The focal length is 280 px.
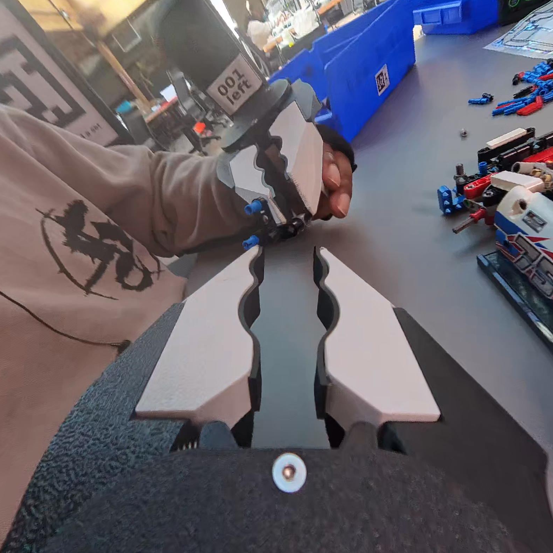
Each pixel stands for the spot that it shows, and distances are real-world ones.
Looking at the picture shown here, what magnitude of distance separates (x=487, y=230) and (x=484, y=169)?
0.049m

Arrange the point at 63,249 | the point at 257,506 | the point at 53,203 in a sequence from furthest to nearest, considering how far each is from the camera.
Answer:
the point at 53,203 > the point at 63,249 > the point at 257,506

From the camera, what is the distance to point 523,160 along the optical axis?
0.179 meters

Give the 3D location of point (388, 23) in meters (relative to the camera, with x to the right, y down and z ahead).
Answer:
(0.169, -0.374, 0.406)

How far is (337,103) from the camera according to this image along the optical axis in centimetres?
36.4

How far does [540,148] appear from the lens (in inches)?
6.86

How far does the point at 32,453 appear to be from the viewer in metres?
0.195

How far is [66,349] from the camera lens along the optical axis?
0.235 m

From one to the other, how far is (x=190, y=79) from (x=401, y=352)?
24.2 cm

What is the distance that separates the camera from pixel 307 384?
0.606ft

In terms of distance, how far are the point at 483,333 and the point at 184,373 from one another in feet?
0.513

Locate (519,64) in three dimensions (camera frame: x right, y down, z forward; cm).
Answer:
(28.7, -24.8, 31.4)

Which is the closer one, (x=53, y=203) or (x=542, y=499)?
(x=542, y=499)

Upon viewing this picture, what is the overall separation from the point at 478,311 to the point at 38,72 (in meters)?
0.859

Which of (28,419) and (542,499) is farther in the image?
(28,419)

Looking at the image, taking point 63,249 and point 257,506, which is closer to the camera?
point 257,506

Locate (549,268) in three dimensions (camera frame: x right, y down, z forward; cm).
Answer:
(12.7, -0.3, 12.3)

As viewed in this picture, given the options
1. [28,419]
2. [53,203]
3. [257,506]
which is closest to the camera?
[257,506]

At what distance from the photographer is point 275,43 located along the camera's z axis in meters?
2.347

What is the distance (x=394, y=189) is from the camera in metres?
0.277

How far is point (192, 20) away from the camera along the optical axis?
18.8 cm

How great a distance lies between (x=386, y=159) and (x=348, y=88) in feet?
0.428

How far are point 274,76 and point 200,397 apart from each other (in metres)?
0.630
